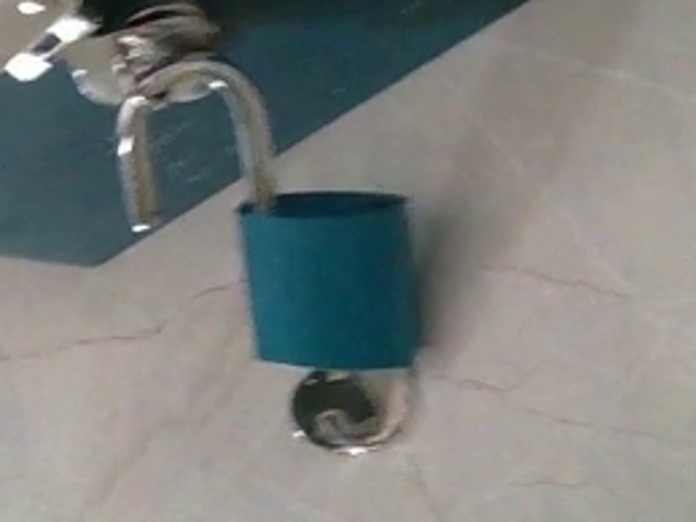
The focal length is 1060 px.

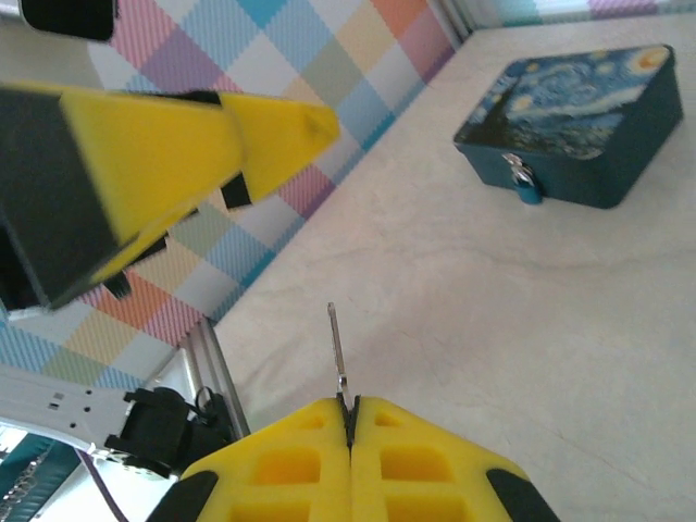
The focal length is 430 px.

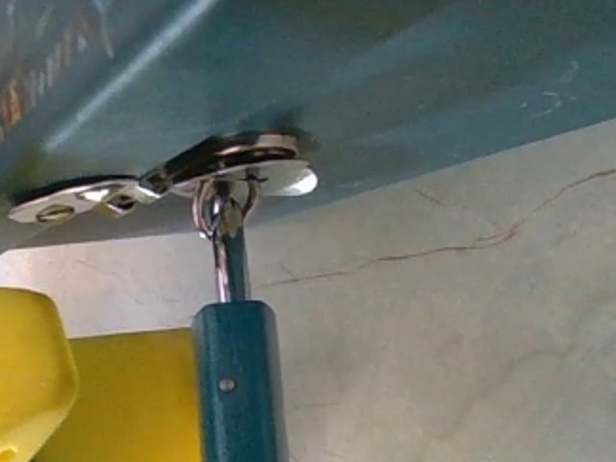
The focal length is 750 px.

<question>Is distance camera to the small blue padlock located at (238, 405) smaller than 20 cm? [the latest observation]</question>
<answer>Yep.</answer>
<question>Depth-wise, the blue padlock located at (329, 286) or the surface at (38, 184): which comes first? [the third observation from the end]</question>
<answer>The closer one is the blue padlock located at (329, 286).</answer>
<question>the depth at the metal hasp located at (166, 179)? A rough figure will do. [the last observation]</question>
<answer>That's 10 cm.</answer>
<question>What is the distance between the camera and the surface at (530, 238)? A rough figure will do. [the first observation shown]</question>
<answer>15 cm or so.</answer>
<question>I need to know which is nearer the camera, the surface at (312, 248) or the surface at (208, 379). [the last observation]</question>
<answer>I'd say the surface at (208, 379).</answer>
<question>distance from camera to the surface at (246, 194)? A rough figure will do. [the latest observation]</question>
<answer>10 cm.</answer>
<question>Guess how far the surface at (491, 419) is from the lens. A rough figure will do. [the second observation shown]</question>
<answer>Around 36 cm.</answer>
